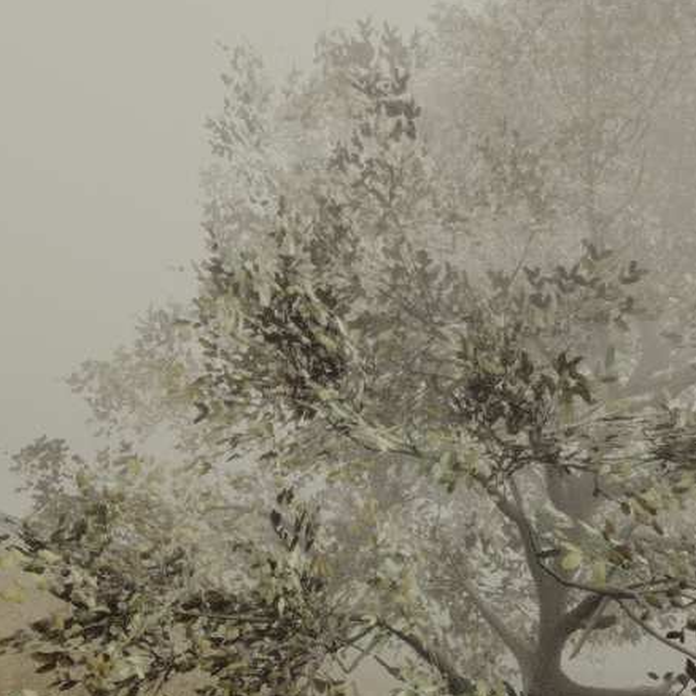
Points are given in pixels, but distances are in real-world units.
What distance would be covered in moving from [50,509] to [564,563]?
9632mm

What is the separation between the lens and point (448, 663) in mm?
5971

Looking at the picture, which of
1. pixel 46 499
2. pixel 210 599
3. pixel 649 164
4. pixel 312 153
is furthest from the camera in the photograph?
pixel 46 499

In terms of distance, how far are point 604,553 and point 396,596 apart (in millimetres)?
5115

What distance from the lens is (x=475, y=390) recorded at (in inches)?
173

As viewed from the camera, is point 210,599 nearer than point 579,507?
Yes

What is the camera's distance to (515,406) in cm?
427

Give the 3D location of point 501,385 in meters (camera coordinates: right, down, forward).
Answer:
(1.47, 0.35, 4.69)

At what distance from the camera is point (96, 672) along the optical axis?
3.80 m

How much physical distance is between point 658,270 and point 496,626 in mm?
6218

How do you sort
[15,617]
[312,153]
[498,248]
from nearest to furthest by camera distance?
[312,153], [15,617], [498,248]

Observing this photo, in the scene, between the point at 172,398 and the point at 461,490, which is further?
the point at 461,490

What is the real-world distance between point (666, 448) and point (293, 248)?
4000 millimetres

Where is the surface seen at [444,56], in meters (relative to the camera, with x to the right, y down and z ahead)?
(2.27, -6.72, 11.54)

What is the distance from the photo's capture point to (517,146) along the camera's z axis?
19.8 feet

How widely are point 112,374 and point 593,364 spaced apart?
1070 centimetres

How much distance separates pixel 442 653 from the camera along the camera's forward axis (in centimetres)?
599

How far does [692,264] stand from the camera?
792 centimetres

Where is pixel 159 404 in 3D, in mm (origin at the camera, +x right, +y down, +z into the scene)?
(-4744, 1450, 13716)

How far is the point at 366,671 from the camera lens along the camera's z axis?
26250mm

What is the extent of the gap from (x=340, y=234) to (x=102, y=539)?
151 inches

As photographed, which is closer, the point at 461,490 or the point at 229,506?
the point at 229,506

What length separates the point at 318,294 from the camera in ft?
14.6
